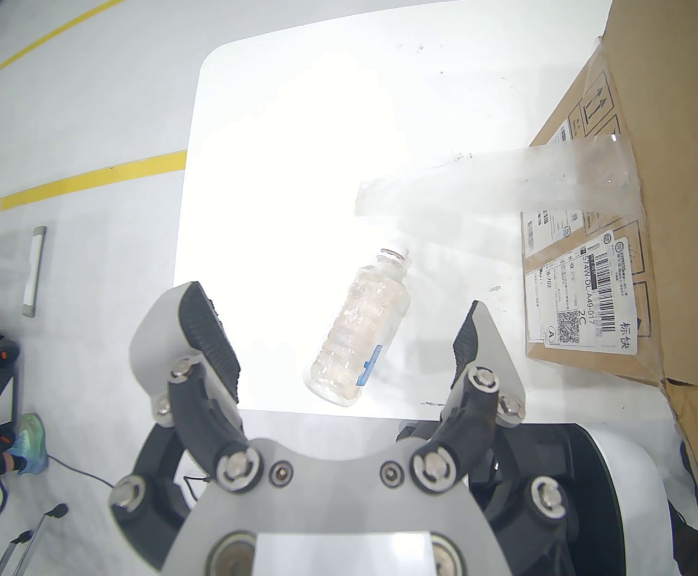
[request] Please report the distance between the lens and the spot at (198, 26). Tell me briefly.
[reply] Depth: 1269 millimetres.
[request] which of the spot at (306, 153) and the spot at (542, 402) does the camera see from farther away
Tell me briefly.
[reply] The spot at (306, 153) is the more distant one.
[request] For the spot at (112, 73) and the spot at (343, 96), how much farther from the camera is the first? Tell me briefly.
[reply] 972 millimetres.
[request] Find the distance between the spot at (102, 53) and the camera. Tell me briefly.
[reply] About 1394 millimetres from the camera.
